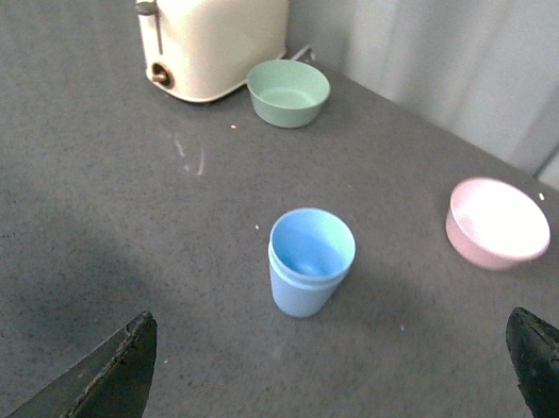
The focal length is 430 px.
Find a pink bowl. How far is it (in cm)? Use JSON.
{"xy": [497, 222], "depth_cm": 54.4}
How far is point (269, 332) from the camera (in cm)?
42.0
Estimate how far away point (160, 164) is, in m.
0.54
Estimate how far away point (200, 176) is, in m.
0.54
